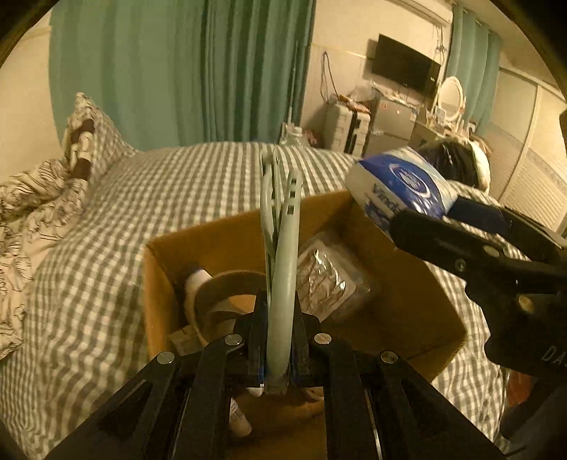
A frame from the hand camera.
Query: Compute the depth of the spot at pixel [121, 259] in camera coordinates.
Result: About 23.4 centimeters
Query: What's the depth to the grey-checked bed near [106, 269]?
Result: About 21.1 centimeters
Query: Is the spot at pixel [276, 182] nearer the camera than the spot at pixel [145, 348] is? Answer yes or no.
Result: Yes
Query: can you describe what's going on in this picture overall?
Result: it's a bedroom seen from a gripper's camera, with black gripper parts across the bottom and right side. an open brown box or bin with a few items inside sits on a bed with checked bedding, and a blue and white package is by the gripper on the right. green curtains, a wall-mounted screen and some suitcases are in the background.
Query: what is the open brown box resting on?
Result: it's on the bed with the checked cover.
